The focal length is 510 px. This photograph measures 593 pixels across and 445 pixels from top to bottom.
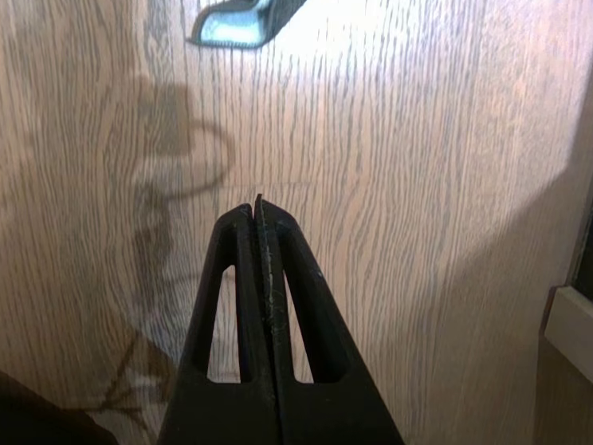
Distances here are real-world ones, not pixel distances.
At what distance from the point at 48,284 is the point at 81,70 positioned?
0.664ft

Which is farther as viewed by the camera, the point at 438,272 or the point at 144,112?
the point at 438,272

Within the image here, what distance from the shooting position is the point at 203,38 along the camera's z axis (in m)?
0.405

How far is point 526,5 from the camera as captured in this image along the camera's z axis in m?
0.442

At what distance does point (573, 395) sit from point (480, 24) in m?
0.408

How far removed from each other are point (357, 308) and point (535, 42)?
0.272 m

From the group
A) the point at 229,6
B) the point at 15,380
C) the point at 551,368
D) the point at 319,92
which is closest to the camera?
the point at 229,6

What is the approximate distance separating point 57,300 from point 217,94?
9.81 inches

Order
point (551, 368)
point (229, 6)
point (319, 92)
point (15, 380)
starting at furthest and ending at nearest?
point (551, 368), point (15, 380), point (319, 92), point (229, 6)

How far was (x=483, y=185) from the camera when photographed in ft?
1.622

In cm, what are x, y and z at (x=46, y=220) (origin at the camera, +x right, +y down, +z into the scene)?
(-22.7, -0.3, 44.1)

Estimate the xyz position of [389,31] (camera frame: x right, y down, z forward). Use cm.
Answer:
(7.2, -15.3, 43.4)

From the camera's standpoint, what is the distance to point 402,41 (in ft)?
1.437

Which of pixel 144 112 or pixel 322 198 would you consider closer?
pixel 144 112

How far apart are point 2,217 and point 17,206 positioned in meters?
0.018

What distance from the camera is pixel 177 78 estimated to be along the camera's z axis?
16.44 inches

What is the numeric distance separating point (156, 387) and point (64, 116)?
290 millimetres

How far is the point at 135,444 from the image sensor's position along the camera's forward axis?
54.9 cm

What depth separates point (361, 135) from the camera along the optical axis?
1.511ft

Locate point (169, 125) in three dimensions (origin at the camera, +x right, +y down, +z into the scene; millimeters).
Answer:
(-108, -83, 430)

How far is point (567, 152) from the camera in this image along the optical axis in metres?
0.494

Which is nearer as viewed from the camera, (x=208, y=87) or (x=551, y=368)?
(x=208, y=87)

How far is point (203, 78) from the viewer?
0.421m
